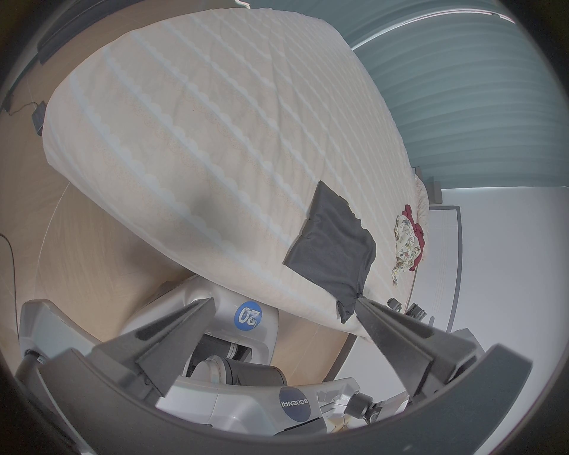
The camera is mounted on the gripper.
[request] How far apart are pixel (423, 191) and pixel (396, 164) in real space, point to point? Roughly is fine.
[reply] 75 centimeters.
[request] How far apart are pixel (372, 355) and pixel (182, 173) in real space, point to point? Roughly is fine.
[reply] 210 centimeters.
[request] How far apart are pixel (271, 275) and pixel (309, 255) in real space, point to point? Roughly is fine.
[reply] 9 centimeters.
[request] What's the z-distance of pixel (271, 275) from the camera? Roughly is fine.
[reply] 27 centimeters.
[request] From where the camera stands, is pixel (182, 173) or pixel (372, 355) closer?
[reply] Pixel (182, 173).
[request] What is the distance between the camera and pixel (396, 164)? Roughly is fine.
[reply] 77 centimeters.
